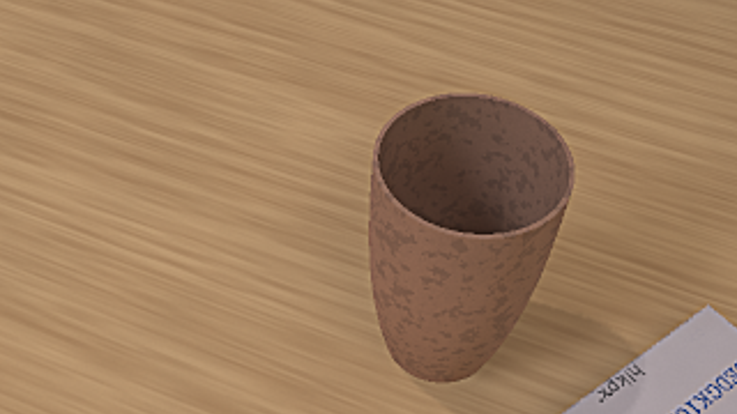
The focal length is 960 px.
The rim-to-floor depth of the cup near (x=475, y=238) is 0.086 metres.
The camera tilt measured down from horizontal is 48°.
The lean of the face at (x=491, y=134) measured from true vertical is 1°.
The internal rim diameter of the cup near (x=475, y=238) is 0.053 metres.
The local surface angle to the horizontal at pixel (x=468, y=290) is 88°.
